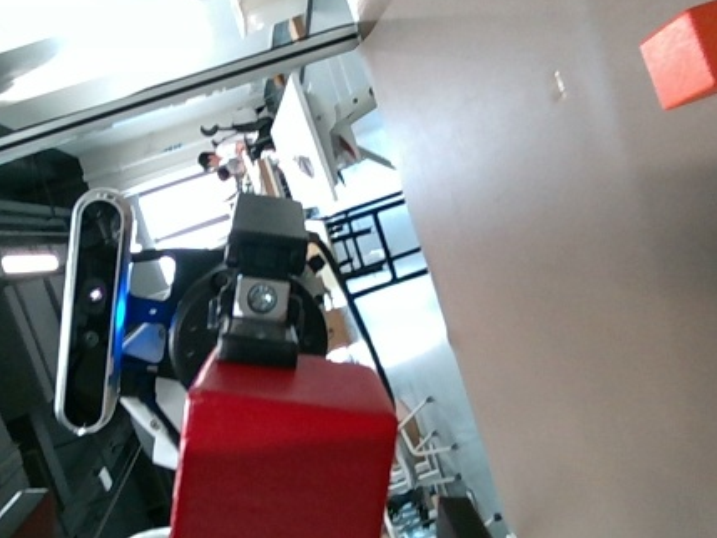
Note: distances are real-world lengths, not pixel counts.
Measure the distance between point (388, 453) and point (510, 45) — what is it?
1.889ft

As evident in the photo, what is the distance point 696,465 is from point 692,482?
0.082ft

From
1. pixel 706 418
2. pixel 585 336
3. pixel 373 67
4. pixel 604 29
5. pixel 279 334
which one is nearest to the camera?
pixel 279 334

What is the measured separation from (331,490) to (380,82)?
3.546ft

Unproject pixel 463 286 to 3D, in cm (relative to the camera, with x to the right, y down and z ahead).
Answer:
(17.3, 3.0, 110.4)

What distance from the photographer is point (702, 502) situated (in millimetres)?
620

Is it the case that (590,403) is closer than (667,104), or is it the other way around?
(667,104)

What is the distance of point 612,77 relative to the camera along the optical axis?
0.544 m

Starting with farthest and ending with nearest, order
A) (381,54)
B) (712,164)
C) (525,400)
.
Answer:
(381,54) > (525,400) > (712,164)

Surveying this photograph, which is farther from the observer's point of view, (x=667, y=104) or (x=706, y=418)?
(x=706, y=418)

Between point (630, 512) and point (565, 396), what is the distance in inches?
5.86

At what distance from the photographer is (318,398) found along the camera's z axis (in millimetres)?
213

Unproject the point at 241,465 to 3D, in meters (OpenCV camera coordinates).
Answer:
(-0.038, 0.063, 0.204)

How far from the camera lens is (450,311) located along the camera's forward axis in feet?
4.054

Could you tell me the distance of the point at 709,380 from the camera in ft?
1.814

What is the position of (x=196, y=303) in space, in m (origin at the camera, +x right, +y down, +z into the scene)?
(-0.080, 0.017, 0.311)

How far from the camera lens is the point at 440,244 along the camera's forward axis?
1157mm

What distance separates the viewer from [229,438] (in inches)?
7.99

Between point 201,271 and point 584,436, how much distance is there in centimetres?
63.7

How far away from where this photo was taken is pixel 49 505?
0.461 ft

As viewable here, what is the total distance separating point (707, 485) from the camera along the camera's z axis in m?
0.605

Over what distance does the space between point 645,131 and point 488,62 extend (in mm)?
264

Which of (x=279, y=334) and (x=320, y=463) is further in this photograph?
(x=279, y=334)
